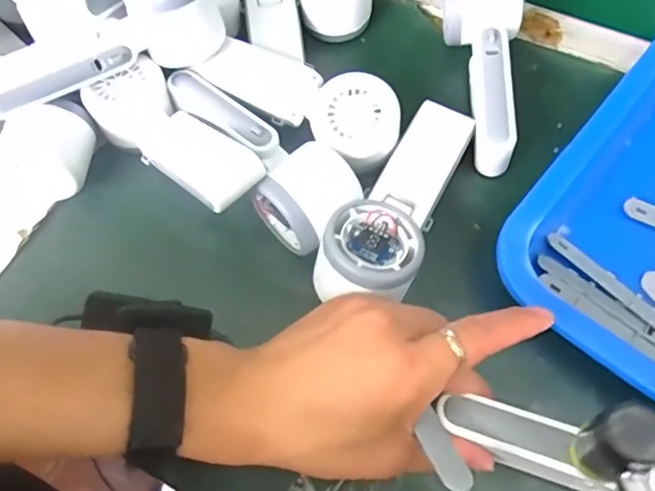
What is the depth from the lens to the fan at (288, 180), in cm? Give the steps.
Edges: (172, 74), (319, 244)
True size parallel to the image plane: about 15.4 cm
Apparent size = sqrt((319 - 172)^2 + (244 - 74)^2) = 225 px
Focal length: about 550 px
Depth = focal length * true size / apparent size = 550 * 15.4 / 225 = 37.6 cm
